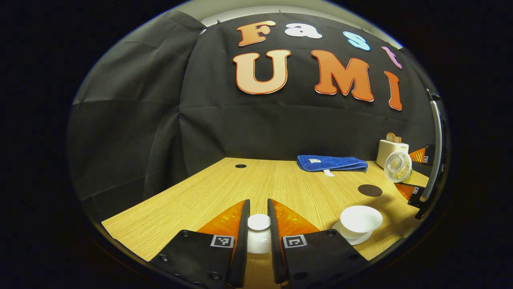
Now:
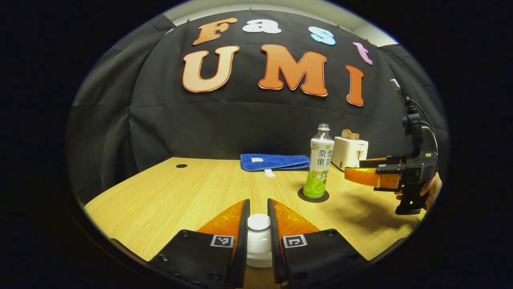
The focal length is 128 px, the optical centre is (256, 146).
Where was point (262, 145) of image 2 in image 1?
[317, 147]
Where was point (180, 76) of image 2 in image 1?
[233, 77]
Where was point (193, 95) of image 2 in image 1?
[249, 97]
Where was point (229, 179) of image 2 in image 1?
[295, 179]
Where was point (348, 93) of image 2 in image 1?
[389, 98]
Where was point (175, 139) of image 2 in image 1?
[231, 139]
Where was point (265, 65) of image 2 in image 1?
[319, 70]
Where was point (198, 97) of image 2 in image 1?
[254, 99]
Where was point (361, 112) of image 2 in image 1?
[400, 116]
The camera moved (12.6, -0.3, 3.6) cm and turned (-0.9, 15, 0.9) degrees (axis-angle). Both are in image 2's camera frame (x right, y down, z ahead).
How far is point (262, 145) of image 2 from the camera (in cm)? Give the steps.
Match in image 1: (317, 147)
Lens distortion: too large to triangulate
Depth ≈ 62.2 cm
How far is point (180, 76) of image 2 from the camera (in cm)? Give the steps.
Match in image 1: (233, 77)
Lens distortion: too large to triangulate
Depth ≈ 48.8 cm
